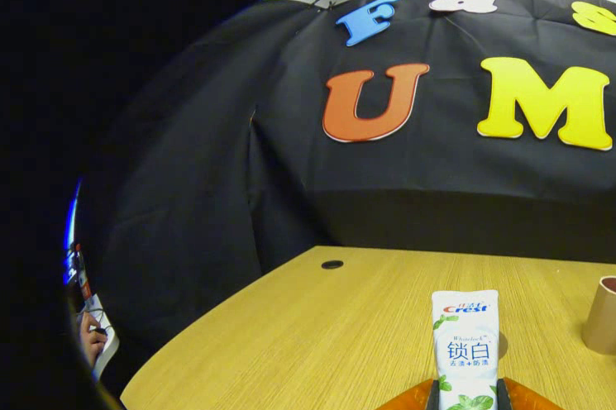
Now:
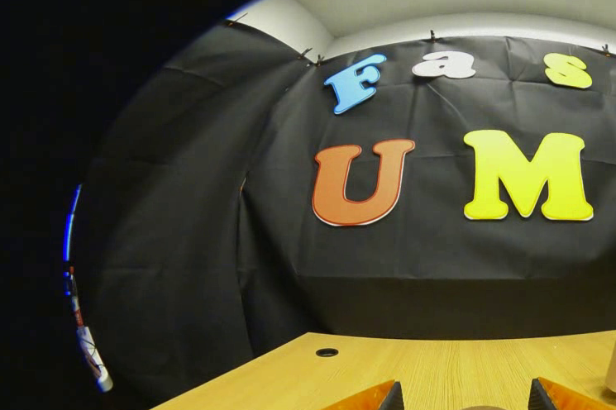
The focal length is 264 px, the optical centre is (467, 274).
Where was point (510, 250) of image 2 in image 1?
[523, 168]
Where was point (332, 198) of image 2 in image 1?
[343, 117]
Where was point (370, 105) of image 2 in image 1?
[383, 36]
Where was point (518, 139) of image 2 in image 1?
[539, 68]
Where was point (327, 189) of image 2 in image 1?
[338, 110]
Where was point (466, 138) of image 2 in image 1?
[484, 63]
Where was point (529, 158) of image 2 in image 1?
[549, 85]
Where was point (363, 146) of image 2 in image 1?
[375, 71]
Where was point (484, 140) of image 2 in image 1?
[503, 66]
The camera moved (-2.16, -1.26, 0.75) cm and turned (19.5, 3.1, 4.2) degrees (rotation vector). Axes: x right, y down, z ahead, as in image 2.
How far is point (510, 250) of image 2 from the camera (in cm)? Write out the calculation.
Match in image 1: (523, 168)
Lens distortion: too large to triangulate
Estimated depth ≈ 63.6 cm
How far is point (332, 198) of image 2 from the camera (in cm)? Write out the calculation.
Match in image 1: (343, 117)
Lens distortion: too large to triangulate
Estimated depth ≈ 60.6 cm
